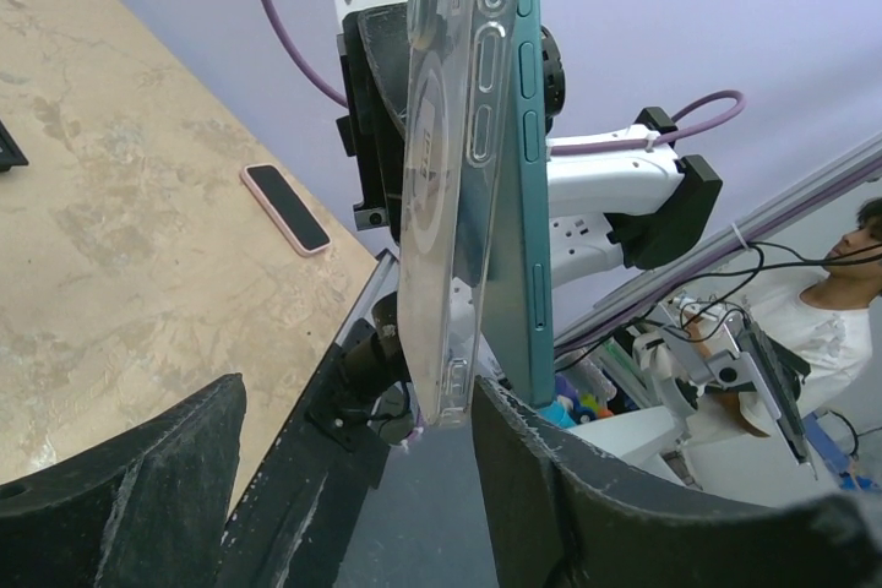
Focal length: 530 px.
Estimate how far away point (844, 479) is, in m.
2.30
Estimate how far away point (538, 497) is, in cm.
8.4
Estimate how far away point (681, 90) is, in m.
0.67
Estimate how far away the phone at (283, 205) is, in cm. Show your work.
Physical span ≈ 15.3 cm
Edge pixels: (253, 165), (318, 251)
Span in the image = √((318 - 253)² + (251 - 165)²) = 108 px
Distance = focal length · physical span / span in the image = 530 · 15.3 / 108 = 75.1 cm
